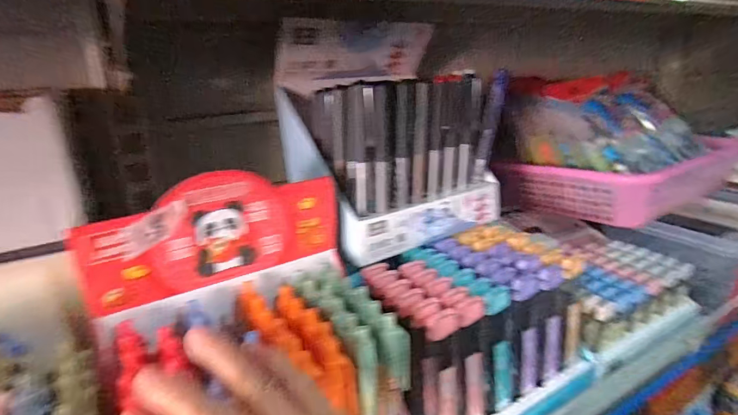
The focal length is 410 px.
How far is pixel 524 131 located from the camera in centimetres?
51.7

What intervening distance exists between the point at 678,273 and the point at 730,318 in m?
0.095

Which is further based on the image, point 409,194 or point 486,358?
point 409,194

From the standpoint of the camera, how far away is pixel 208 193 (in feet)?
0.838

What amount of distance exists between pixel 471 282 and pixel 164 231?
0.679ft

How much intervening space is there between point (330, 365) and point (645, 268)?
362mm

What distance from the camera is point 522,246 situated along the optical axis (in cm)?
34.4

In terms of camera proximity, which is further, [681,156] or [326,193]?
[681,156]

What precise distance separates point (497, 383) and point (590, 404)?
10.9cm

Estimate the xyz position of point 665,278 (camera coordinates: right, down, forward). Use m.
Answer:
(0.289, 0.069, 0.396)

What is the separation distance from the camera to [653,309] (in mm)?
404

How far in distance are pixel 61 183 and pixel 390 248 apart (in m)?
0.230

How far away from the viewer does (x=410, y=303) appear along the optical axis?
27.5 cm

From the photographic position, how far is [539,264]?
0.316 meters

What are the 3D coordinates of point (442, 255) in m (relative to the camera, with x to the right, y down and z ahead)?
(0.061, 0.040, 0.340)

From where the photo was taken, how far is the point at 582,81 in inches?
20.05

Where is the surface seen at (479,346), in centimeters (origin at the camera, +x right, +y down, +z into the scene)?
(7.5, 9.5, 28.0)

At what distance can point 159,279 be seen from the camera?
0.836 feet

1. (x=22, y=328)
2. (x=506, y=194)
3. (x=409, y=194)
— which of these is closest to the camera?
(x=22, y=328)

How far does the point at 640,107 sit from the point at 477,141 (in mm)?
315

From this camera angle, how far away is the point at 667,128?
51.9 centimetres

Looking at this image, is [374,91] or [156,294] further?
[374,91]

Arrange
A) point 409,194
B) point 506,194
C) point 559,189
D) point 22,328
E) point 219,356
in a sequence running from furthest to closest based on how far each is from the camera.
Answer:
1. point 506,194
2. point 559,189
3. point 409,194
4. point 22,328
5. point 219,356
